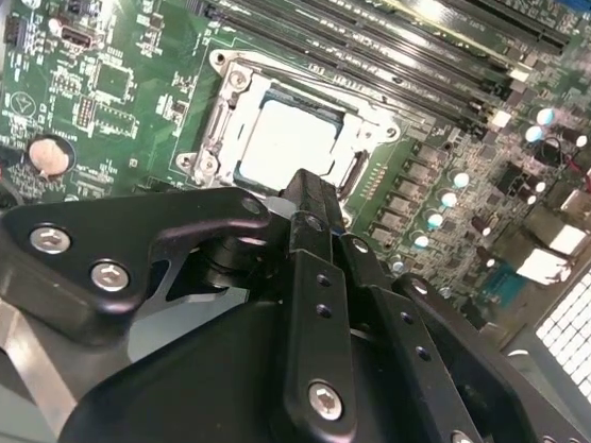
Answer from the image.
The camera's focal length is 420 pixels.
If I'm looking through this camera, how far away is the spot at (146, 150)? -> 22.1 centimetres
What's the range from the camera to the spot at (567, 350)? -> 21.8 centimetres
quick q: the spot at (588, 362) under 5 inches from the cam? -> No
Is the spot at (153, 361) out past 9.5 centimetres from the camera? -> No
